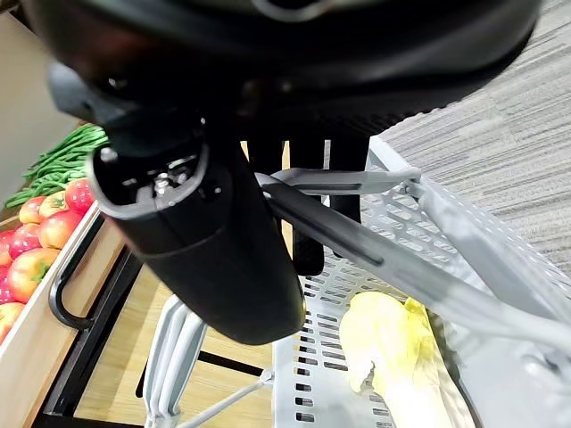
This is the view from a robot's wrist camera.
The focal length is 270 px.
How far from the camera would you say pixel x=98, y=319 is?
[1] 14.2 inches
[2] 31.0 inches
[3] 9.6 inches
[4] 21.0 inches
[1]
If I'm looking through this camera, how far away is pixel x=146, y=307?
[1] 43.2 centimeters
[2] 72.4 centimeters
[1]
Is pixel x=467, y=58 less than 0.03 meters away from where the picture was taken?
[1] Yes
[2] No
[2]
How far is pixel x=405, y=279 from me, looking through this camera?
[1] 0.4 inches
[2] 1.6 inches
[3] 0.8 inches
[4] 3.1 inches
[4]
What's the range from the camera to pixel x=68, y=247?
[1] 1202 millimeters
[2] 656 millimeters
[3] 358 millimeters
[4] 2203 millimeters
[3]
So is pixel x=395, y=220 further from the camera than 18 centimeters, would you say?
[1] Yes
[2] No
[1]
